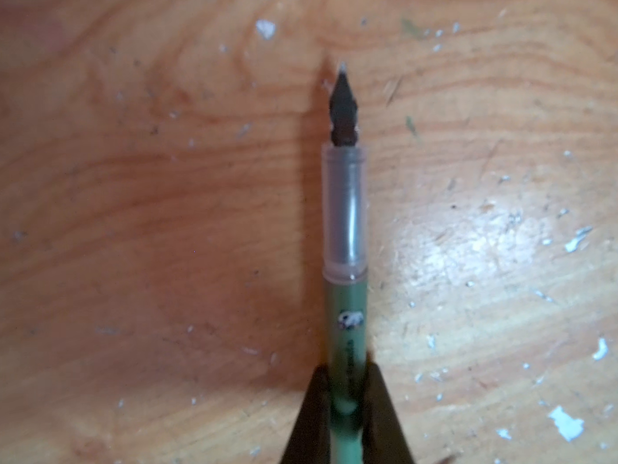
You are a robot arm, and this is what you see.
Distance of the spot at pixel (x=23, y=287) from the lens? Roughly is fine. Roughly 9cm from the viewpoint.
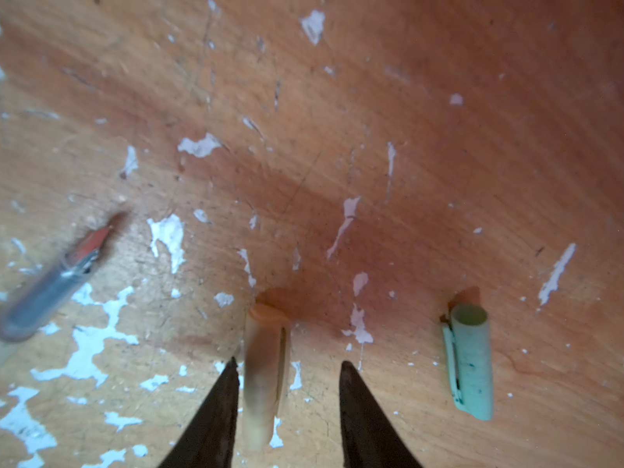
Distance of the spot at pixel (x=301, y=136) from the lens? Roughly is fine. Roughly 8cm from the viewpoint.
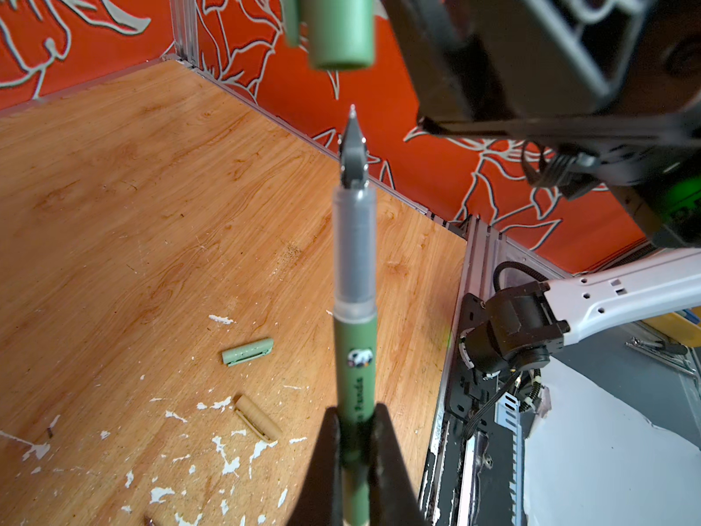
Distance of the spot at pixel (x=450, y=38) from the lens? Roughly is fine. Roughly 8cm from the viewpoint.
